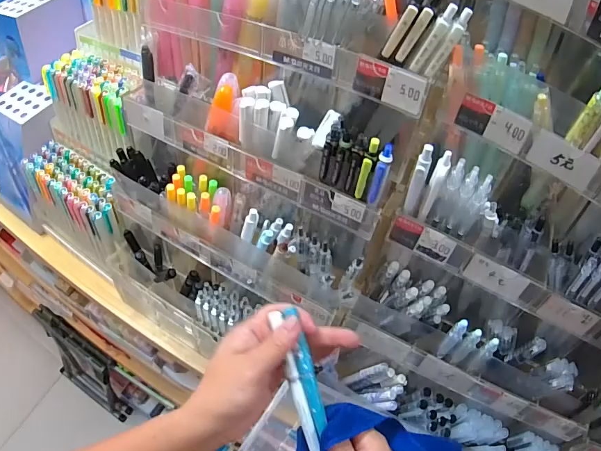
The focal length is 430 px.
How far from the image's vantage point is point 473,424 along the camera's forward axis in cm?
38.0

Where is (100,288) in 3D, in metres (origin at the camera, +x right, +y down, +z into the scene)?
(-0.304, 0.100, 0.601)

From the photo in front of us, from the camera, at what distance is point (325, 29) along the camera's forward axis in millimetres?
296

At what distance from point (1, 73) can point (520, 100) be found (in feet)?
2.648

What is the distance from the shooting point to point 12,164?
0.567m

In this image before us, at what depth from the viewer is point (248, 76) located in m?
0.369

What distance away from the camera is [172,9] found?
35.1 centimetres

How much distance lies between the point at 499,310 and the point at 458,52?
0.774 feet

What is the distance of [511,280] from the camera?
12.53 inches

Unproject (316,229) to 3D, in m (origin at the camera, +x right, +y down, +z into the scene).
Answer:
(0.015, 0.004, 0.393)

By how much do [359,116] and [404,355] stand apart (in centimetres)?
21.7

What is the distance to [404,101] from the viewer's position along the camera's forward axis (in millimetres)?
301

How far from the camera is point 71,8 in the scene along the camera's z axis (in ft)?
1.932

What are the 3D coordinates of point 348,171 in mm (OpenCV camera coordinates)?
(37, -41, 328)

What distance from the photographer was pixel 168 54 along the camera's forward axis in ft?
1.292
